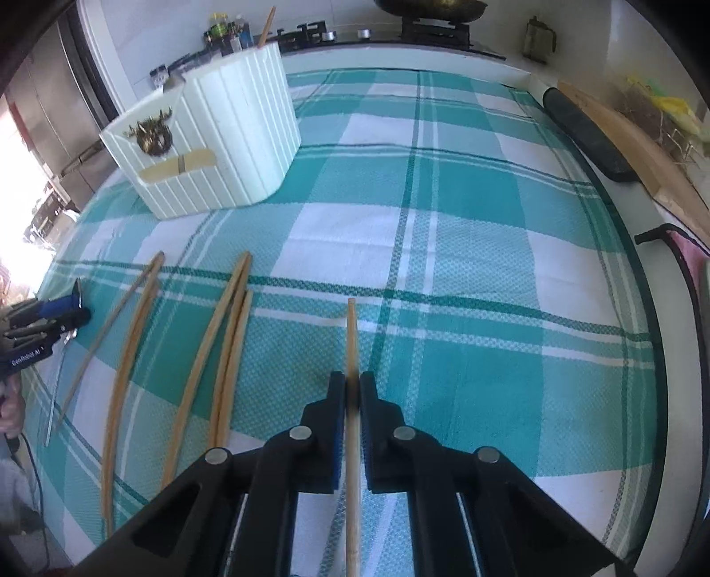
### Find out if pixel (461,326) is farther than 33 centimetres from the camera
no

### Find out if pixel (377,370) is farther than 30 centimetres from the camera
no

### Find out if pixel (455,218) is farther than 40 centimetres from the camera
no

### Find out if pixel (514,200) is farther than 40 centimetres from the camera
no

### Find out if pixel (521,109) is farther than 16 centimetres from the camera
yes

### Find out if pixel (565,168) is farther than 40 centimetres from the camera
no

